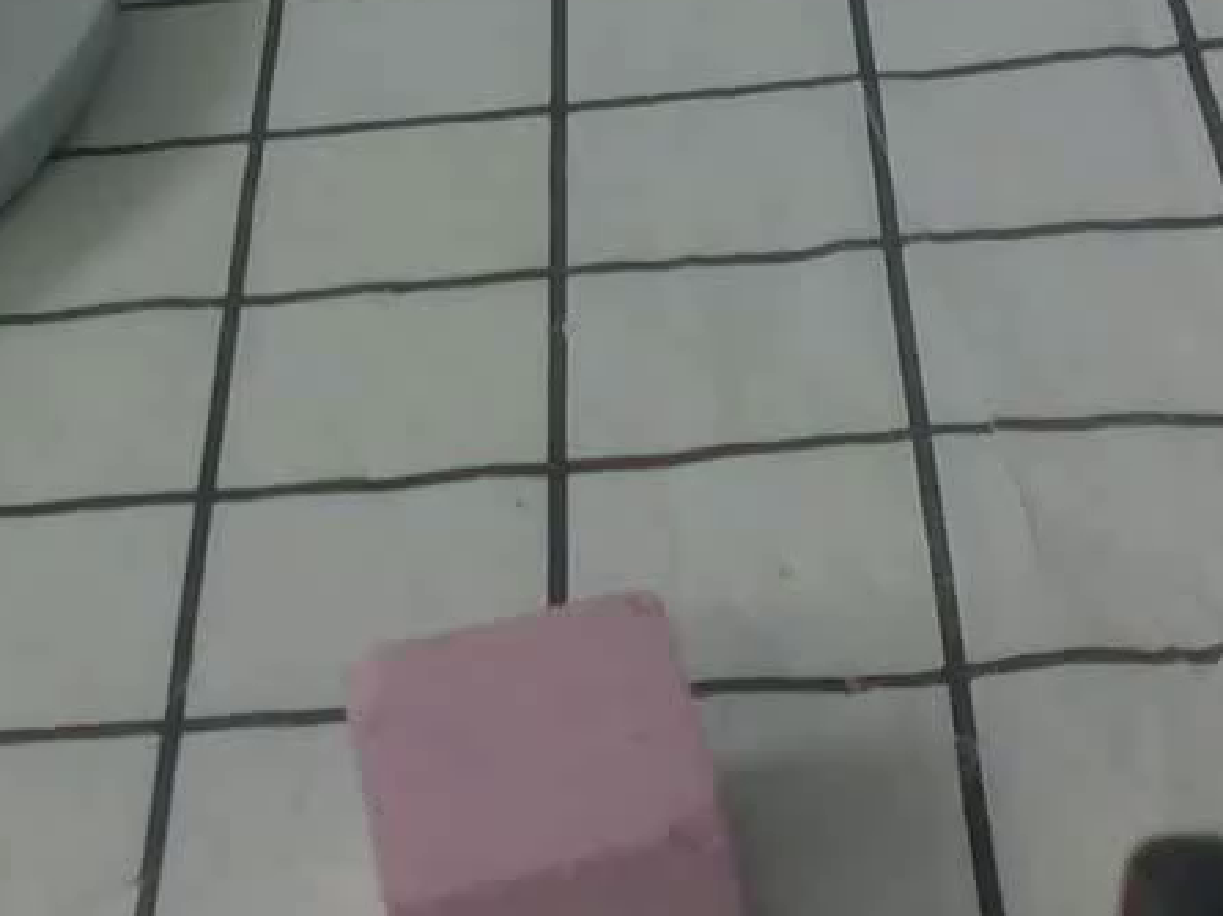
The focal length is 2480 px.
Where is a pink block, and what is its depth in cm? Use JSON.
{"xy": [533, 755], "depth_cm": 25.0}
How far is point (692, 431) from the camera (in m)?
0.335
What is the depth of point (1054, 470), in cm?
32.1
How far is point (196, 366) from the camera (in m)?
0.358
